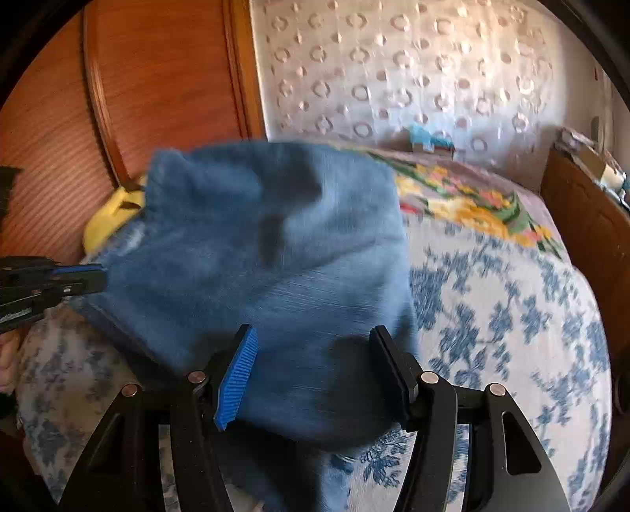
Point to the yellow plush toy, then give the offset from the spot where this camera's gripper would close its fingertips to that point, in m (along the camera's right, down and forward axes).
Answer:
[110, 216], offset (-0.517, -0.193, 0.375)

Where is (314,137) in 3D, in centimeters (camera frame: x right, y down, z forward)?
(5.8, -117.8, 192.0)

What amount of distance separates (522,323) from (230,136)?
4.023ft

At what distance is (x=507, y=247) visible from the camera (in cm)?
22.3

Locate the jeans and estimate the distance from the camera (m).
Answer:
(275, 252), 0.153 m

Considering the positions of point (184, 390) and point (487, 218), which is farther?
point (487, 218)

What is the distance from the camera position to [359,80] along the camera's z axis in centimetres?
143.9

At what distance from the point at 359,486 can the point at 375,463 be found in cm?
1.7

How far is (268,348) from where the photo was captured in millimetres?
114

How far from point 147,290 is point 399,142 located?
2.02 metres

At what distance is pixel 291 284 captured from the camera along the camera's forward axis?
0.440ft

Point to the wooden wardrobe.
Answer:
[157,79]

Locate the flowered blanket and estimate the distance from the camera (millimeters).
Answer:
(472, 200), 876 millimeters

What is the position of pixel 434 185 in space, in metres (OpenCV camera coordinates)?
(0.546, -0.391, 0.946)

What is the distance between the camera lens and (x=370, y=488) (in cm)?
9.8

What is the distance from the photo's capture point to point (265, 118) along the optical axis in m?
1.95

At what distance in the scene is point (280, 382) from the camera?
103 millimetres

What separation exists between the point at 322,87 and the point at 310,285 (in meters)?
2.07

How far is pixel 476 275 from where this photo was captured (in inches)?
7.91

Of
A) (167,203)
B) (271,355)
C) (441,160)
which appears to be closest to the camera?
(271,355)

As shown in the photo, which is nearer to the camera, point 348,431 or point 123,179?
point 348,431
